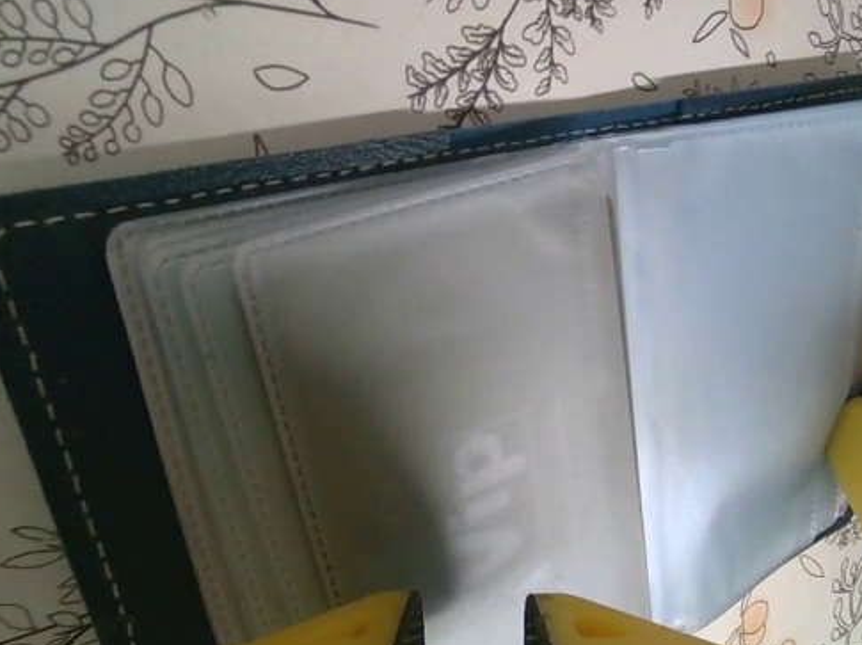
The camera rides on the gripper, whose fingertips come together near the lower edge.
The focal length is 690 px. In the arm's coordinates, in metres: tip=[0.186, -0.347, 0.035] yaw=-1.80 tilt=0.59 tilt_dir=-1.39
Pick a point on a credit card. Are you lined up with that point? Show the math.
Credit card: pixel (500, 477)
Where the gripper would land: (440, 592)
Gap right in the image ≈ 0.011 m
Gap up in the image ≈ 0.016 m
Image right, in the arm's axes = (cos(yaw), sin(yaw)) = (cos(-1.80), sin(-1.80)) = (-0.227, -0.974)
Image up, in the arm's axes = (-sin(yaw), cos(yaw)) = (0.974, -0.227)
Move = gap right × image right + gap up × image up = 0.011 × (-0.227, -0.974) + 0.016 × (0.974, -0.227) = (0.013, -0.014) m
New position = tip + move = (0.186, -0.347) + (0.013, -0.014) = (0.199, -0.361) m
Length of the move = √(0.013² + (-0.014)²) = 0.019 m
Lined up (within 0.02 m)? 0.019 < 0.02, so yes
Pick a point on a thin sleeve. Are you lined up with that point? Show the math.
Thin sleeve: pixel (331, 299)
Where the gripper would land: (440, 592)
Gap right in the image ≈ -0.013 m
Gap up in the image ≈ 0.044 m
Image right, in the arm's axes = (cos(yaw), sin(yaw)) = (cos(-1.80), sin(-1.80)) = (-0.227, -0.974)
Image up, in the arm's axes = (-sin(yaw), cos(yaw)) = (0.974, -0.227)
Move = gap right × image right + gap up × image up = -0.013 × (-0.227, -0.974) + 0.044 × (0.974, -0.227) = (0.046, 0.003) m
New position = tip + move = (0.186, -0.347) + (0.046, 0.003) = (0.232, -0.344) m
Length of the move = √(0.046² + 0.003²) = 0.046 m
Lined up (within 0.02 m)? 0.046 ≥ 0.02, so no
